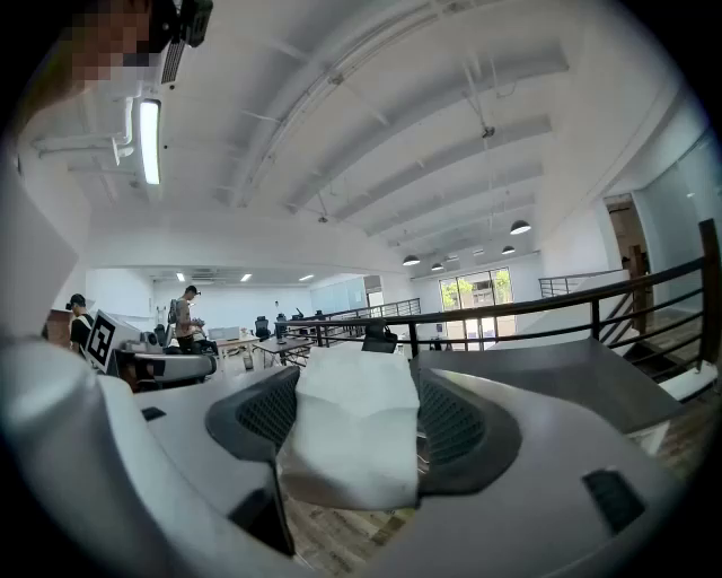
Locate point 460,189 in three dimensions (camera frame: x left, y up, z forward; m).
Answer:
(-2.739, 2.739, 3.928)

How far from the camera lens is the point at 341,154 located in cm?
257.3

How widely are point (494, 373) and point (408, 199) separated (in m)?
4.756

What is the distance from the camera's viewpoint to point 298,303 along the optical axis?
7506 millimetres

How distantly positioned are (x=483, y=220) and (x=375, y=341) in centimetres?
629.9

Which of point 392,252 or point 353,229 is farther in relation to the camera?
point 392,252

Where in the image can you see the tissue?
(349, 434)

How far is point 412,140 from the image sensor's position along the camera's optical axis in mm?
2449

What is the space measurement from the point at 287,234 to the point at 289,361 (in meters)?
2.939

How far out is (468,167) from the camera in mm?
3049

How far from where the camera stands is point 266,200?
3.369 m

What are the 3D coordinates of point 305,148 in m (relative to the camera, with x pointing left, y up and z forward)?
(0.929, 2.322, 2.291)

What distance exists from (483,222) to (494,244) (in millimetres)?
1415

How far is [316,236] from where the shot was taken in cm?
454.6

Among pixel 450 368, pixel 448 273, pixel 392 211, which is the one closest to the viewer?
pixel 450 368

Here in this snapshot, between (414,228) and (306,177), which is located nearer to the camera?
(306,177)

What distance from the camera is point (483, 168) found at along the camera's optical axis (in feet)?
9.888

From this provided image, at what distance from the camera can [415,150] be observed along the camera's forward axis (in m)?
2.701
